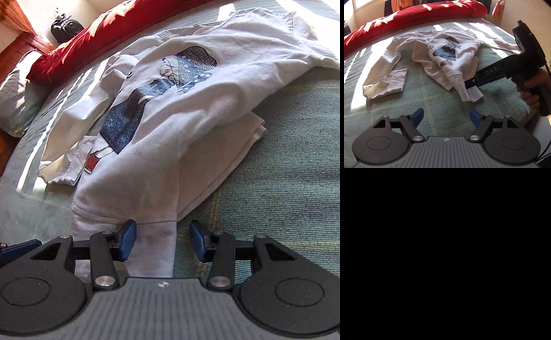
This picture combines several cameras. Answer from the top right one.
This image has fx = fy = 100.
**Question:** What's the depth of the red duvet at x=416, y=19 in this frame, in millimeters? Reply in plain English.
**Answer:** In this image, the depth of the red duvet at x=416, y=19 is roughly 597 millimeters.

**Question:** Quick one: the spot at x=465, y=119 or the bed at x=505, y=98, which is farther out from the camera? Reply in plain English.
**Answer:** As for the bed at x=505, y=98 and the spot at x=465, y=119, the farther away is the bed at x=505, y=98.

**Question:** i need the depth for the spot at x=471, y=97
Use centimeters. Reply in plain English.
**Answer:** Seen from the camera, the spot at x=471, y=97 lies at a depth of 22.8 centimeters.

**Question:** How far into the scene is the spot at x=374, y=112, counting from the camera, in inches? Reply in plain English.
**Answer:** The camera is separated from the spot at x=374, y=112 by 7.8 inches.

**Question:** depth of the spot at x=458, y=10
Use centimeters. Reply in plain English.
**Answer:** Along the camera's viewing axis, the spot at x=458, y=10 is 65.7 centimeters out.

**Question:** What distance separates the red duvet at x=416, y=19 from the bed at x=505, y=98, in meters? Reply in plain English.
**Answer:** Between the red duvet at x=416, y=19 and the bed at x=505, y=98, the distance is 0.781 meters.

